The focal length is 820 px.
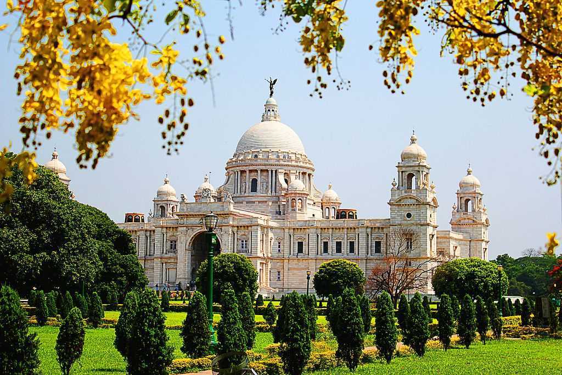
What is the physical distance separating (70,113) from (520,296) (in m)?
79.2

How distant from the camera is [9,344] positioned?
15.3 metres

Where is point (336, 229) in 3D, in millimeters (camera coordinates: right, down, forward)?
(5129, 3891, 75688)

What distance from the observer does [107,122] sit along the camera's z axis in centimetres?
514

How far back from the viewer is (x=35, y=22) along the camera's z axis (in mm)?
5176

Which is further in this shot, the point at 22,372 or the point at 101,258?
the point at 101,258

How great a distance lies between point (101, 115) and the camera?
203 inches

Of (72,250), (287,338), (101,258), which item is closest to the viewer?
(287,338)

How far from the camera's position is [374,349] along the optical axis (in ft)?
87.1

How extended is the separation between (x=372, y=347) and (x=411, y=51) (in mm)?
22479

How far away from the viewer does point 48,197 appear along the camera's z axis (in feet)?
139

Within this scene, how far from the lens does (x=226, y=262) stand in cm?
5603

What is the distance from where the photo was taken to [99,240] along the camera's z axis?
2089 inches

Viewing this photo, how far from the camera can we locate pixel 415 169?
69.3m

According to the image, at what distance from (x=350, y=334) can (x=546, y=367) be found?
5.27m

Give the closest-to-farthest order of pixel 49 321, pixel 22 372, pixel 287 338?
pixel 22 372 < pixel 287 338 < pixel 49 321

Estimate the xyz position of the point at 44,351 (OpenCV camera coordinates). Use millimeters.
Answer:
(-6955, 4819, 24141)

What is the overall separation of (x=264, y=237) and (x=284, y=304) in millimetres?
53450

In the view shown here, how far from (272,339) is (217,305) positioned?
714 inches

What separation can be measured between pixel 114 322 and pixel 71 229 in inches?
338

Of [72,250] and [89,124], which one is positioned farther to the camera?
[72,250]

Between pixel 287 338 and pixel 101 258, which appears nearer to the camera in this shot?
pixel 287 338

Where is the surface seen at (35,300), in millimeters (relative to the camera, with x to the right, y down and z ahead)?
(-11739, 5389, 39375)
